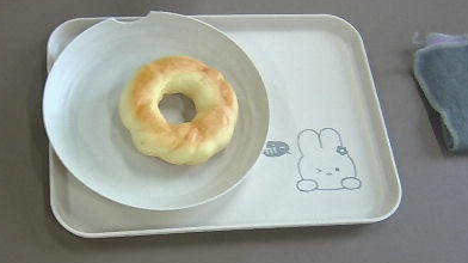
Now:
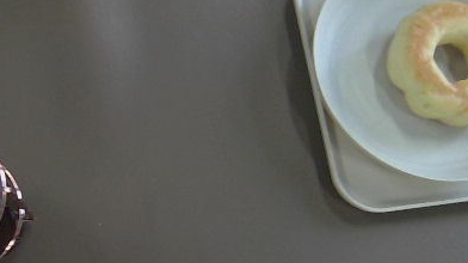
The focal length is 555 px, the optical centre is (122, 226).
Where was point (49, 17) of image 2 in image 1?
out of view
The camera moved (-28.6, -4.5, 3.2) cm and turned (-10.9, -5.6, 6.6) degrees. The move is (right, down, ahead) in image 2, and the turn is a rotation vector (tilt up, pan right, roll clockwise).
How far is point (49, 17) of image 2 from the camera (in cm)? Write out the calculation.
Same point in image 1: out of view, so can't triangulate
Estimated depth ≈ 47.0 cm
